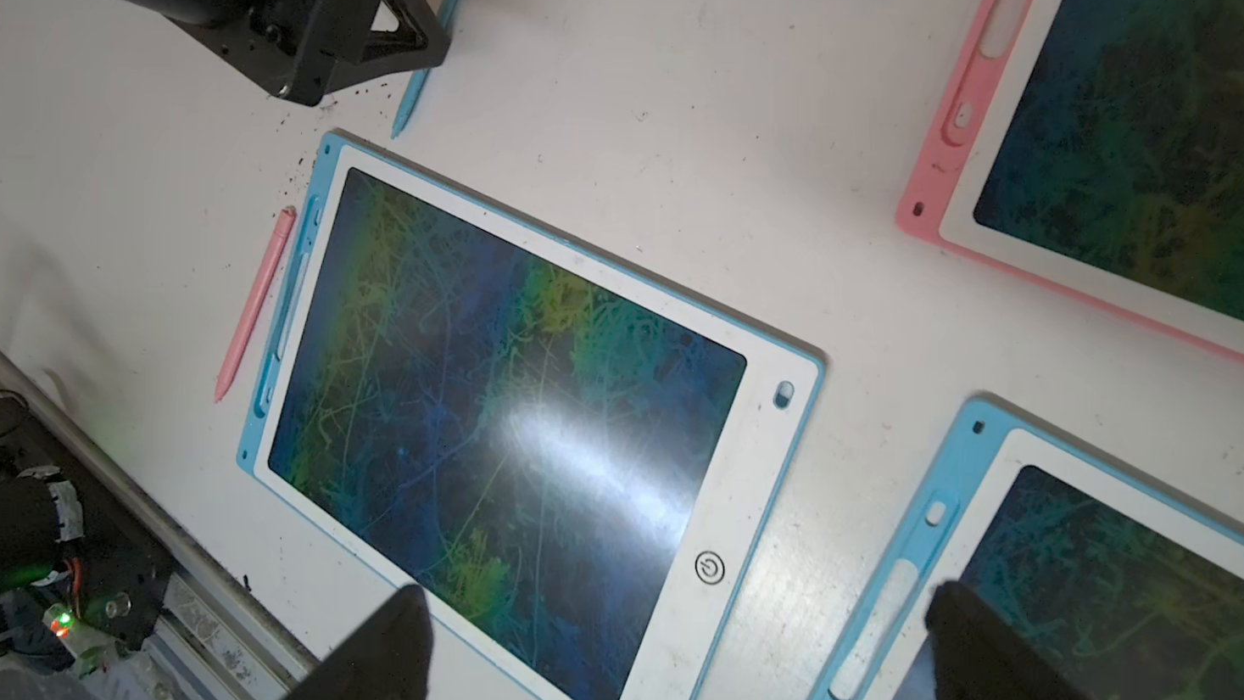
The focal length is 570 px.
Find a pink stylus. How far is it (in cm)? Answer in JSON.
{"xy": [289, 215], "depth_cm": 32.2}
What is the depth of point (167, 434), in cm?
36.3
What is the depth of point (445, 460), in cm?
28.4
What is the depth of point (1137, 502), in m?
0.190
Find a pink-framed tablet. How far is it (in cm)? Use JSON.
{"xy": [1199, 142], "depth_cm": 18.4}
